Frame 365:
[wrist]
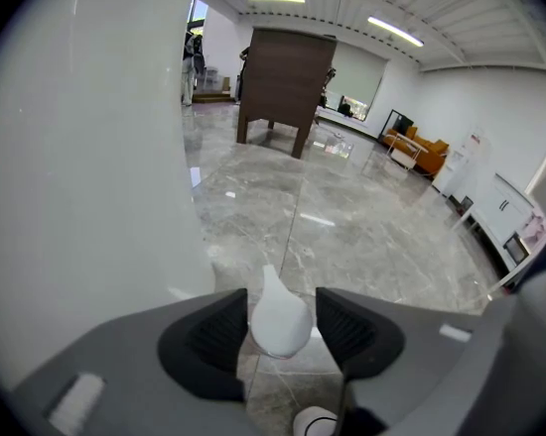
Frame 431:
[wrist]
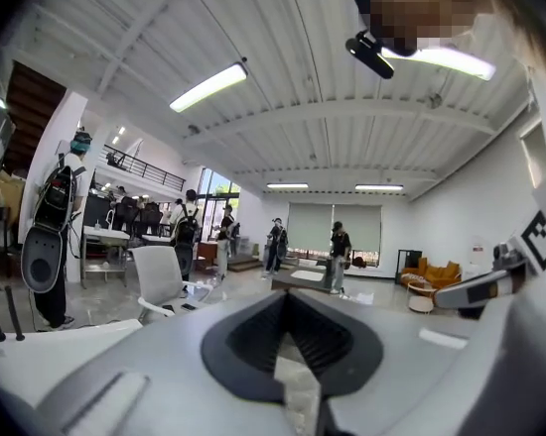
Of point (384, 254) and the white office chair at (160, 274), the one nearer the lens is the white office chair at (160, 274).
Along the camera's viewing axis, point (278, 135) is 98 inches out.
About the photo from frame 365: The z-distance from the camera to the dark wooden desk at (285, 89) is 27 inches.
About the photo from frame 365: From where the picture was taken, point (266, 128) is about 57 inches away.
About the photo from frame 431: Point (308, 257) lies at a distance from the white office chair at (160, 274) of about 177 inches.
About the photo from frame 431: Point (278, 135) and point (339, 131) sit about 42 inches from each other.
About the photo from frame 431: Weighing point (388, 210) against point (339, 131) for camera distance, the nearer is point (339, 131).
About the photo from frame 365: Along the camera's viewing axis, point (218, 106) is 95 inches out.
